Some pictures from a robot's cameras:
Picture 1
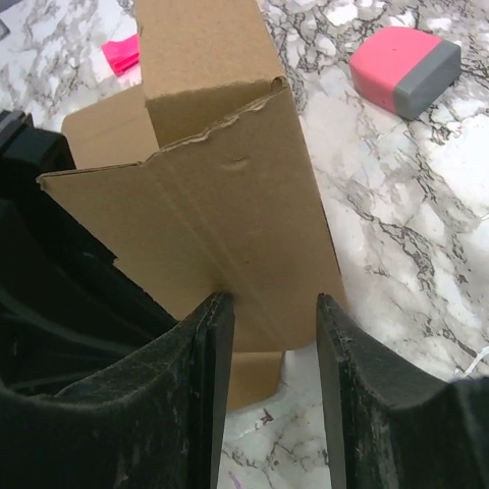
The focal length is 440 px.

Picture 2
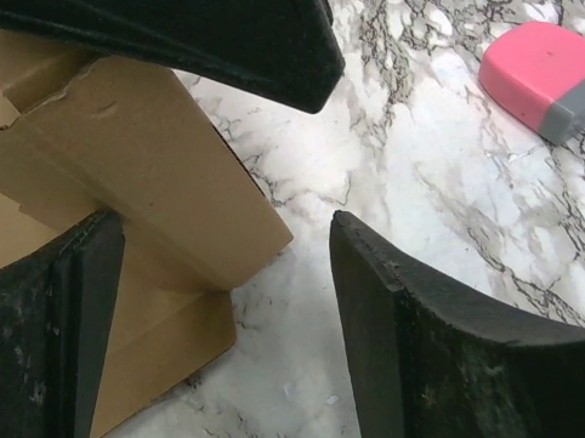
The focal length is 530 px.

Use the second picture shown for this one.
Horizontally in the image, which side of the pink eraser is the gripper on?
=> left
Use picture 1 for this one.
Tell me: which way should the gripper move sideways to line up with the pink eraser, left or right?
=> right
